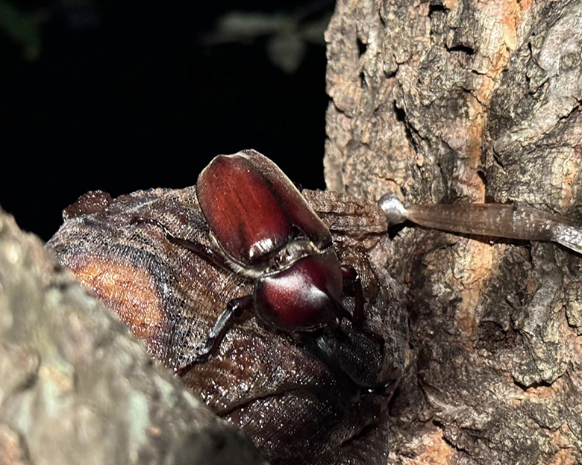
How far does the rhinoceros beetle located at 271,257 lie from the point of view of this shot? The estimated depth of the rhinoceros beetle located at 271,257 from the camera is 19.9 centimeters.
